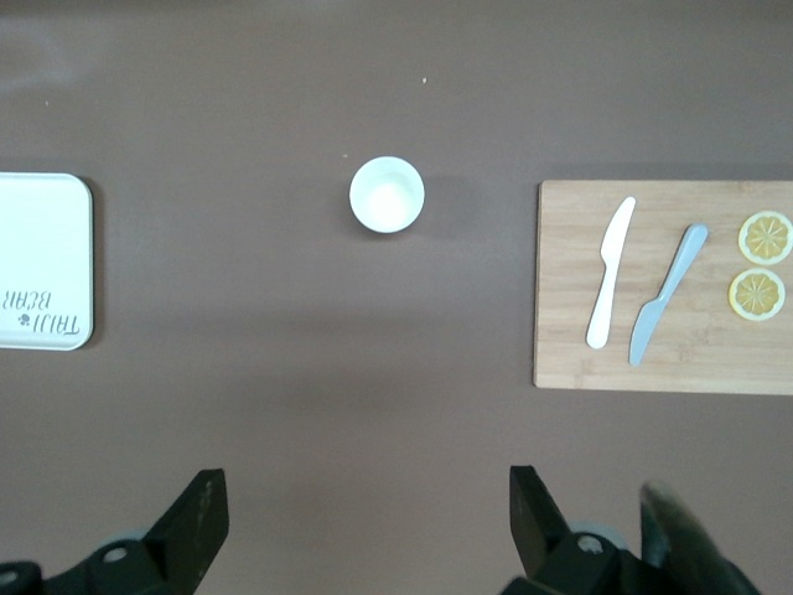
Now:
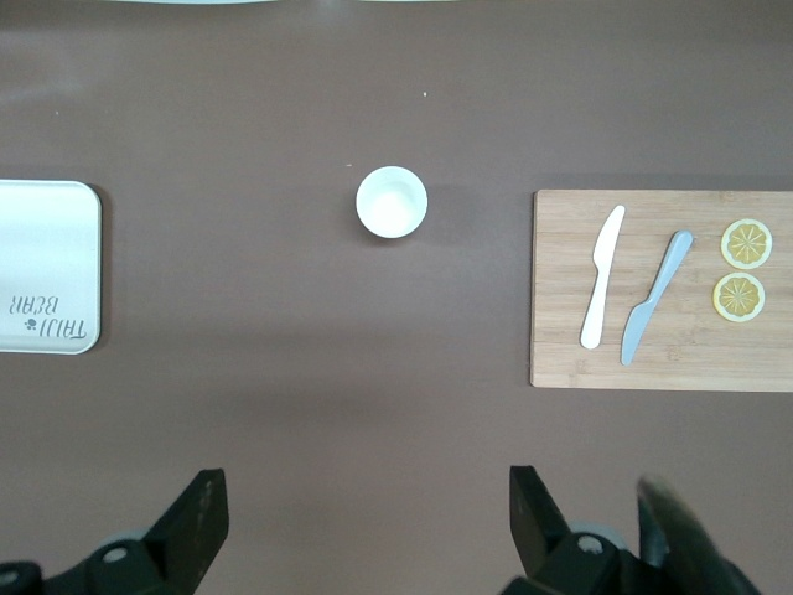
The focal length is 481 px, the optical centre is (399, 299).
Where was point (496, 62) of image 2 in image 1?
[499, 45]
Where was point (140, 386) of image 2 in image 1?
[134, 383]
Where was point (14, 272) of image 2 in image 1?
[6, 266]
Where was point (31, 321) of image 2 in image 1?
[25, 317]
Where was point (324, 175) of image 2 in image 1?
[319, 166]
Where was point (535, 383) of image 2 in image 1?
[539, 383]
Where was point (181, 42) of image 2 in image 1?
[171, 28]
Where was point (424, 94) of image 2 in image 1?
[423, 80]
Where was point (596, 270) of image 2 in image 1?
[604, 266]
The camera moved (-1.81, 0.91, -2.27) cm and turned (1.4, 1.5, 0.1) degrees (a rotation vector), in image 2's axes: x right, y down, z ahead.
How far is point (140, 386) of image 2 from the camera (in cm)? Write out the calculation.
In image 1: (134, 383)
Lens distortion: small
Corrected for the turn = (134, 383) rotated by (-1.4, -1.5, -0.1) degrees = (116, 397)
Shift in x = 116 - 140 = -24 px
Pixels from centre = 116 - 399 = -283 px
Depth = (focal length * move right - pixels from centre * move ahead) / shift = (481 * (-1.81) - (-283) * (-2.27)) / (-24) = (-870.61 - 642.41) / (-24) = -1513.02 / (-24) = 63.0 cm
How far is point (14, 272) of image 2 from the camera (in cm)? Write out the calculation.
In image 1: (6, 266)
Lens distortion: small
Corrected for the turn = (6, 266) rotated by (-1.4, -1.5, -0.1) degrees = (-15, 278)
Shift in x = -15 - 14 = -29 px
Pixels from centre = -15 - 399 = -414 px
Depth = (focal length * move right - pixels from centre * move ahead) / shift = (481 * (-1.81) - (-414) * (-2.27)) / (-29) = (-870.61 - 939.78) / (-29) = -1810.39 / (-29) = 62.4 cm
